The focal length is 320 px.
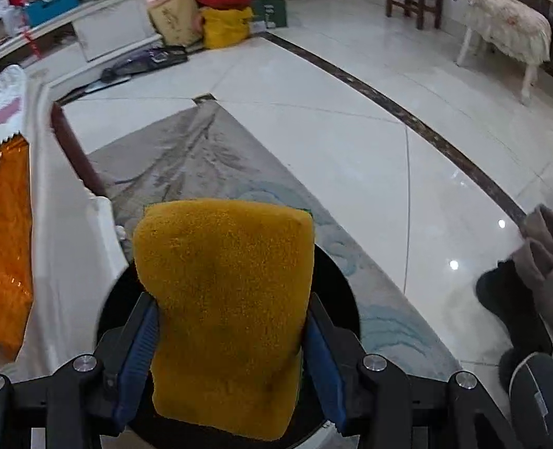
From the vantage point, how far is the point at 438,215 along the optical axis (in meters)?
0.858

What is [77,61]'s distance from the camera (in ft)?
4.427

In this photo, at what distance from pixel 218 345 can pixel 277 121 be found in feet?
3.649

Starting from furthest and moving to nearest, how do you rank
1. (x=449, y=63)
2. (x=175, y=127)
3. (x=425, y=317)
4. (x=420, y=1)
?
(x=420, y=1) > (x=449, y=63) > (x=175, y=127) > (x=425, y=317)

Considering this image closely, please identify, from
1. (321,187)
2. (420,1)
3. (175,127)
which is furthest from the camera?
(420,1)

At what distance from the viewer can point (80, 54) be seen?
132.9 centimetres

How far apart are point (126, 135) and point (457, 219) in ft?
3.973

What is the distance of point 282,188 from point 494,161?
844 mm

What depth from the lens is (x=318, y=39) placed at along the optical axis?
169.0 centimetres

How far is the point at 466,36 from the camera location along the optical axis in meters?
1.399

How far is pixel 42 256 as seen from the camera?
0.200 meters

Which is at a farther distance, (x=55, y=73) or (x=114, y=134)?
(x=55, y=73)

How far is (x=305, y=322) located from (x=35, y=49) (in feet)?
6.081

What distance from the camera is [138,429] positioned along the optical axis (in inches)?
6.84

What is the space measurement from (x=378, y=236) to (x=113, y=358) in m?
0.804

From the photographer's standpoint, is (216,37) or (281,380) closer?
(281,380)

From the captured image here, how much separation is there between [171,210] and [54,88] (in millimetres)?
1880

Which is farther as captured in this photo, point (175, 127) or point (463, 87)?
point (463, 87)

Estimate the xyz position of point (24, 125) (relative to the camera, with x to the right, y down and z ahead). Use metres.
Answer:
(-0.312, -0.128, 0.301)

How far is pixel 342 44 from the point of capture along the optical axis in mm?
1638

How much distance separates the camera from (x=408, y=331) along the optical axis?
649 mm

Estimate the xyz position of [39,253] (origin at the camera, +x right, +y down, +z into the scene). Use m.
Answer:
(-0.181, 0.024, 0.199)

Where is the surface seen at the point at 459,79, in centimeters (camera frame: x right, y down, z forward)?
(102.7, -76.0, 141.4)
